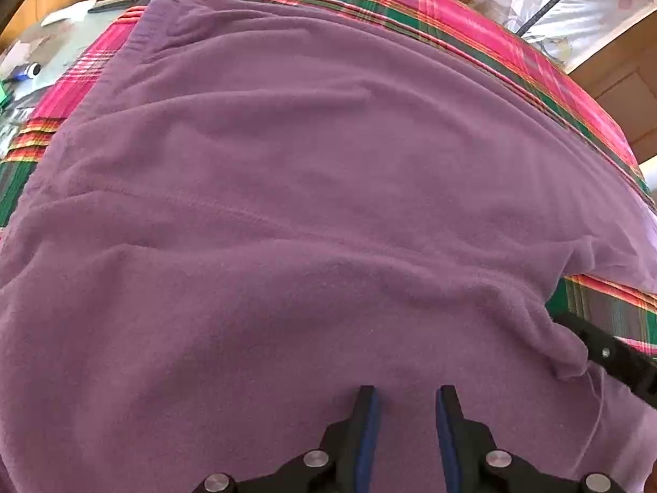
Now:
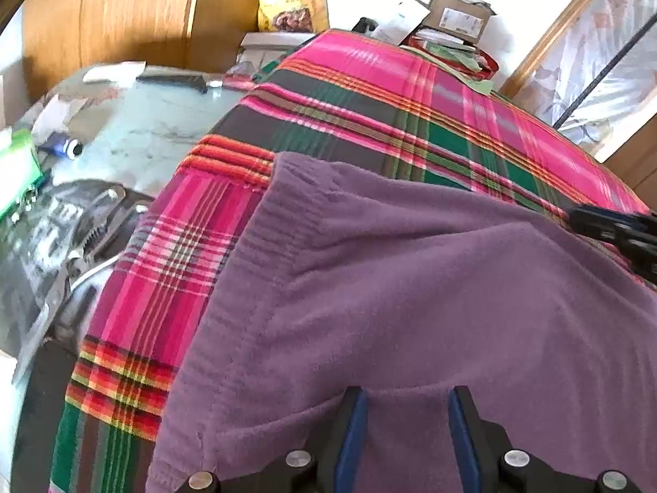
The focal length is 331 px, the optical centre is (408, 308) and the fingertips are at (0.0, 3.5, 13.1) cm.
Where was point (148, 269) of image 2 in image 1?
[73, 76]
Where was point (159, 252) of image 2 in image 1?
[82, 68]
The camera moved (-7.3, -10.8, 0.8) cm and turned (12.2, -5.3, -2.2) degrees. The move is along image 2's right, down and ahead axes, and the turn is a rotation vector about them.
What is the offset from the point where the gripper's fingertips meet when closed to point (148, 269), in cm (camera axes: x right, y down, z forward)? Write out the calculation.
Match in image 1: (73, 76)
Lens distortion: too large to triangulate
Estimated depth ≈ 11.1 cm
Right of the camera ≈ -11.4 cm
Down from the camera ≈ -1.8 cm
Offset = (right, down, depth) - fingertips = (-11.4, -1.8, 11.1) - (0.0, 3.5, 13.1) = (-11.4, -5.3, -2.0) cm
Would the fingertips close on that exact spot? no
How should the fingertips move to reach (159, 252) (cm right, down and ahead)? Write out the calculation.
Match in image 1: (82, 68)
Lens distortion: too large to triangulate
Estimated depth ≈ 11.6 cm
Right of the camera ≈ -11.2 cm
Down from the camera ≈ -2.5 cm
Offset = (right, down, depth) - fingertips = (-11.2, -2.5, 11.6) - (0.0, 3.5, 13.1) = (-11.2, -6.0, -1.5) cm
Would the fingertips close on that exact spot? no
